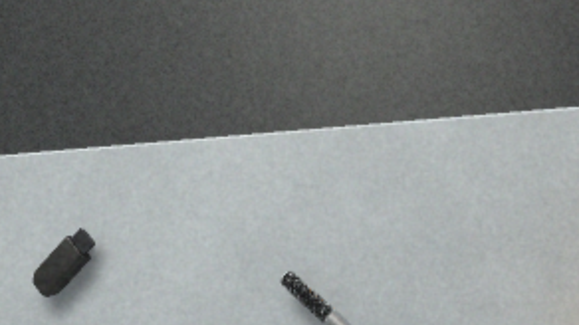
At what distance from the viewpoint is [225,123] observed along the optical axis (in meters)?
1.155

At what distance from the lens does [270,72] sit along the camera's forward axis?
114.4 cm

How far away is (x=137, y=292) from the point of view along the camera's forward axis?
0.414 meters

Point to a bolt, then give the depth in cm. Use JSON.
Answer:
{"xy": [332, 318], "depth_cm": 35.2}

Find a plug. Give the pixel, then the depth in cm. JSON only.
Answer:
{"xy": [64, 264], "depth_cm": 42.6}

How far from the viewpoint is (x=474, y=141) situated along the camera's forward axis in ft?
1.174
